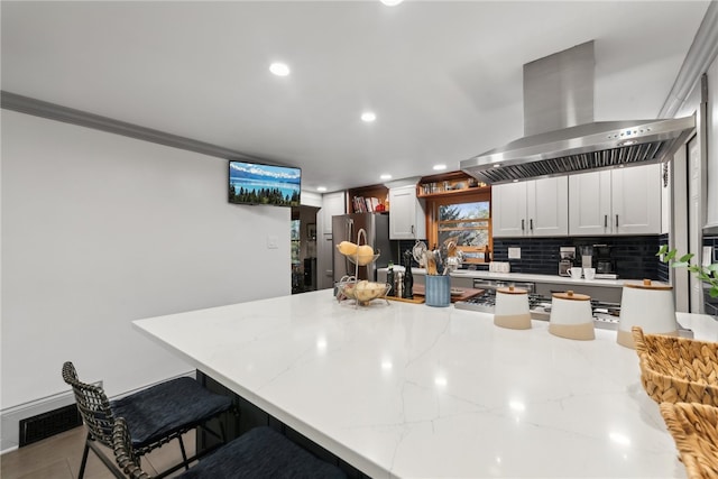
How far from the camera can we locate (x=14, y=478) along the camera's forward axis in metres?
1.76

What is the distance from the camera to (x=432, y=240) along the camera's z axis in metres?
4.90

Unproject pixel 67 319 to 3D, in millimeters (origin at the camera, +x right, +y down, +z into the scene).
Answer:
(-2116, 579, 2283)

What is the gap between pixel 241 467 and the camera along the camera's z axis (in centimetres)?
88

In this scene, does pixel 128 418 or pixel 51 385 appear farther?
pixel 51 385

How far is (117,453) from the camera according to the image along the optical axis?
0.69m

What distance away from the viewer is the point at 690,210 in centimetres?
223

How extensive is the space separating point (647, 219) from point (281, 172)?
147 inches

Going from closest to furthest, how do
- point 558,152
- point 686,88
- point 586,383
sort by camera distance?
point 586,383
point 558,152
point 686,88

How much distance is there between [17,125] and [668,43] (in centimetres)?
384

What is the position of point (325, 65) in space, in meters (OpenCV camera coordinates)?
(-0.18, -0.97, 1.75)

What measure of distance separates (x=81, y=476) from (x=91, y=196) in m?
2.00

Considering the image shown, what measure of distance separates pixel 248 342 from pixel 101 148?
91.8 inches

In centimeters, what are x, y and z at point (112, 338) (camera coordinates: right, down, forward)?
(-195, 78, 249)

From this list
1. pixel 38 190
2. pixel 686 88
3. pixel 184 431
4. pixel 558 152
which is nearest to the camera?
pixel 184 431

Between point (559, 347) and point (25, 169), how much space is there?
323 cm

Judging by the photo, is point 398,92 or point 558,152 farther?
point 398,92

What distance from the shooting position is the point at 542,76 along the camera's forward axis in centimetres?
168

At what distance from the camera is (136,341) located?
8.54 ft

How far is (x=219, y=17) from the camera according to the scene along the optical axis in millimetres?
1378

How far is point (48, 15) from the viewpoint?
4.47 ft

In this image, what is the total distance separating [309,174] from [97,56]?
2.77 m
